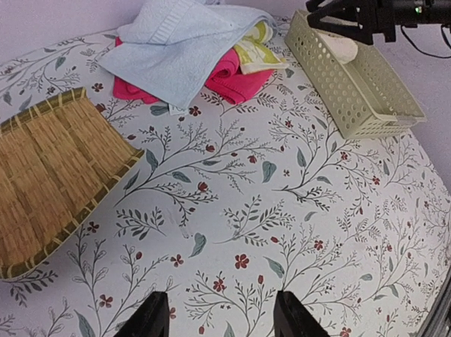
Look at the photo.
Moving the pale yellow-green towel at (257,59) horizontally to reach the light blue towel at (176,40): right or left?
left
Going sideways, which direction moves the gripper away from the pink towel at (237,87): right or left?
left
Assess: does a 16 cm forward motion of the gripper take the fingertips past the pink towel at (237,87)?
nope
